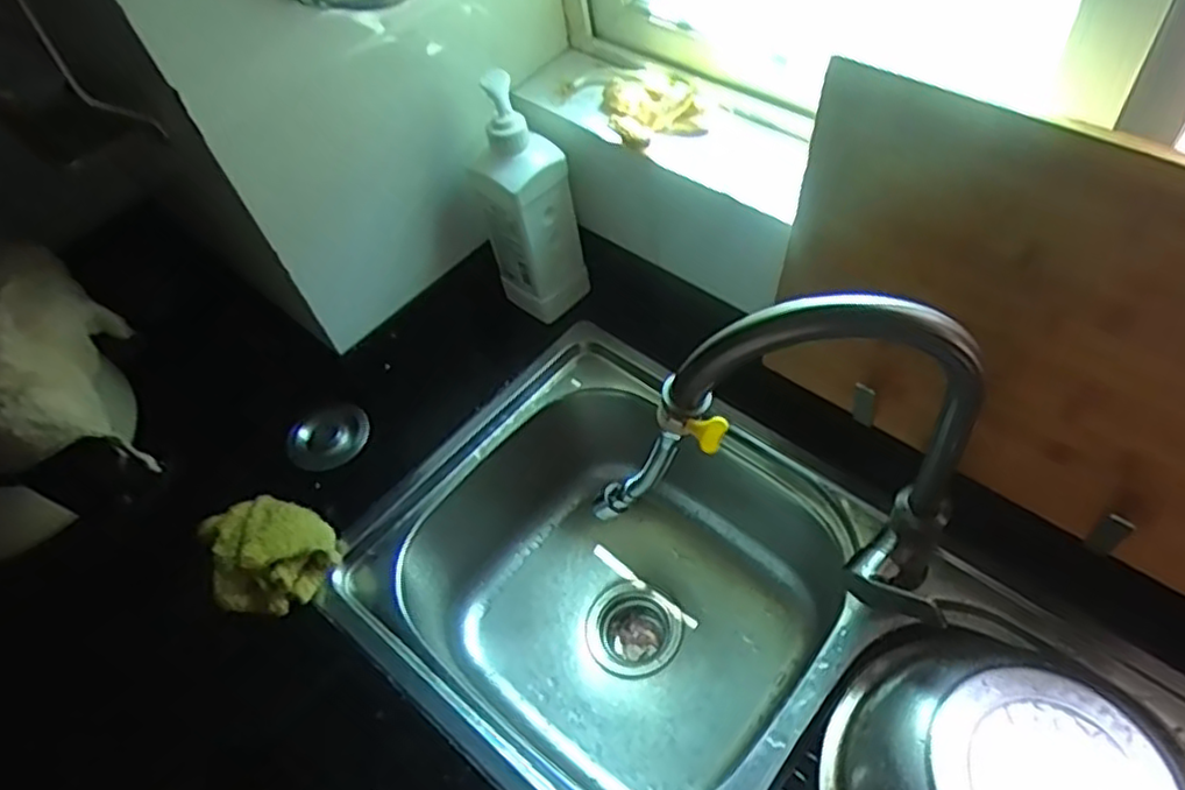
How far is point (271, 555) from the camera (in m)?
0.728
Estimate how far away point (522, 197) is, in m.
0.791
